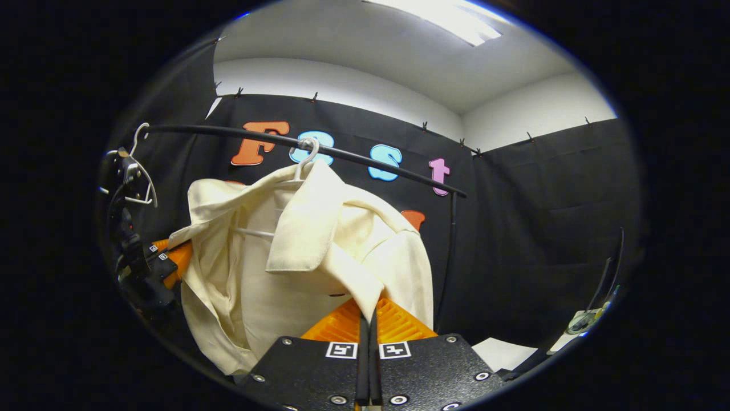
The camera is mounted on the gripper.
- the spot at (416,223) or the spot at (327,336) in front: the spot at (327,336)
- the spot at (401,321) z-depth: 9.3 cm
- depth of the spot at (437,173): 119.5 cm
